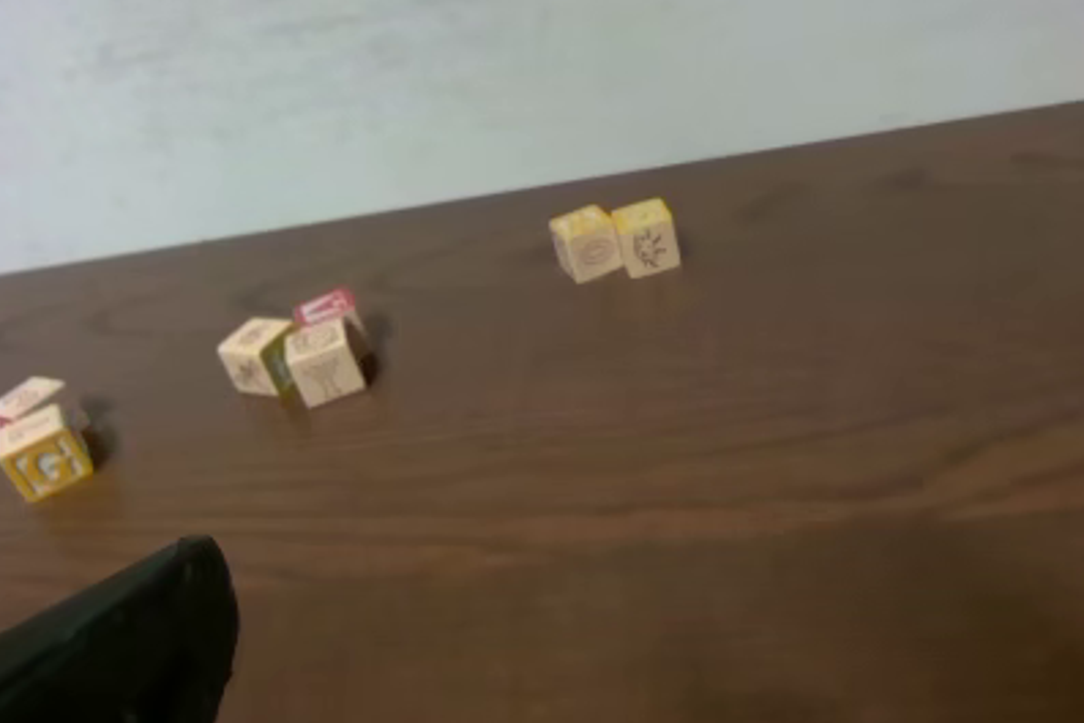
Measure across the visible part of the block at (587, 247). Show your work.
Physical size ≈ 3.8 cm
Opposite edges: (575, 211), (597, 275)
Size in the image = √((597 − 575)² + (275 − 211)²) = 68 px
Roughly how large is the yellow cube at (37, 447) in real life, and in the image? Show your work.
Physical size ≈ 3.9 cm
Opposite edges: (23, 417), (59, 490)
Size in the image = √((59 − 23)² + (490 − 417)²) = 81 px
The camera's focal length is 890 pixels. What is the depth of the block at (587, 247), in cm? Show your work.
Depth = focal length × physical size / size in the image = 890 × 3.8 / 68 = 49.7 cm
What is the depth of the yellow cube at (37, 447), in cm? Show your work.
Depth = focal length × physical size / size in the image = 890 × 3.9 / 81 = 42.9 cm
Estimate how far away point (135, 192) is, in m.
0.650
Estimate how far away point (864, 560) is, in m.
0.300
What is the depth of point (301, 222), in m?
0.655
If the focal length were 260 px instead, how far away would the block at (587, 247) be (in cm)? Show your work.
Depth = focal length × physical size / size in the image = 260 × 3.8 / 68 = 14.5 cm
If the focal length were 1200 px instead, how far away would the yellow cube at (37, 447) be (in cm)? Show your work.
Depth = focal length × physical size / size in the image = 1200 × 3.9 / 81 = 57.8 cm
